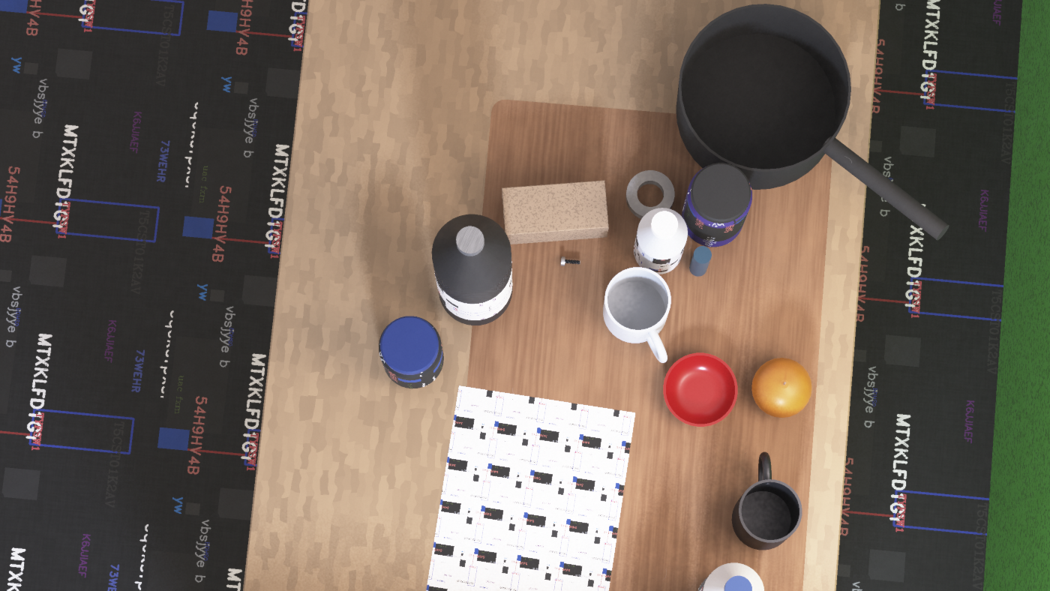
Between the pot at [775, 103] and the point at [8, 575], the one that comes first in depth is the pot at [775, 103].
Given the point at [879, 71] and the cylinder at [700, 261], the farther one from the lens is the point at [879, 71].
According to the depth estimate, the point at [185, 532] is 410 cm from the camera.
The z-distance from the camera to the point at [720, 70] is 332 cm.
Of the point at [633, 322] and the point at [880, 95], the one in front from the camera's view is the point at [633, 322].
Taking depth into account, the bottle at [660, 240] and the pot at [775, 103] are 28 cm apart.
